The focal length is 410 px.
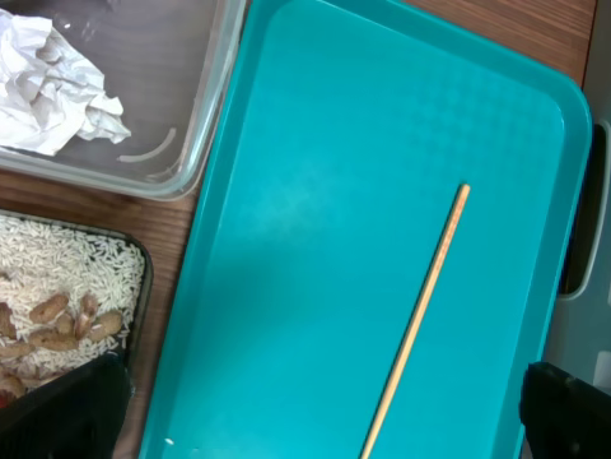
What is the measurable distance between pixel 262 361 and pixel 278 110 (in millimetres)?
179

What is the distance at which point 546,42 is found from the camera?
1.146 ft

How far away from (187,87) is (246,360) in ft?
0.625

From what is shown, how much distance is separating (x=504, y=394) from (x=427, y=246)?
0.154 m

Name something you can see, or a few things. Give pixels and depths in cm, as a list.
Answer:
- chopstick (418, 320): 32.6 cm

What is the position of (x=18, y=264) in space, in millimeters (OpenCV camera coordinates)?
(-172, 21, 255)

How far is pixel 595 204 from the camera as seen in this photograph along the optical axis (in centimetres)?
33.3

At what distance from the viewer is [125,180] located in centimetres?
25.5

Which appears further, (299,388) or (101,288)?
(299,388)

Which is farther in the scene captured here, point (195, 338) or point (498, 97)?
point (498, 97)

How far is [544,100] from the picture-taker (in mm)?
345

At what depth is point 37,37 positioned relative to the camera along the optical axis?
8.82 inches

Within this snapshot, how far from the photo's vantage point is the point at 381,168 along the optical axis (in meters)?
0.314

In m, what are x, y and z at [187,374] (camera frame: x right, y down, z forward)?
(-0.080, 0.099, 0.286)

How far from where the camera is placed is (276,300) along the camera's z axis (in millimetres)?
299

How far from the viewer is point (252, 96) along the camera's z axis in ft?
0.947

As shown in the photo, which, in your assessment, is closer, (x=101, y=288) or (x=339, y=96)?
(x=101, y=288)

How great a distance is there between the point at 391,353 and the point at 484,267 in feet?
0.351
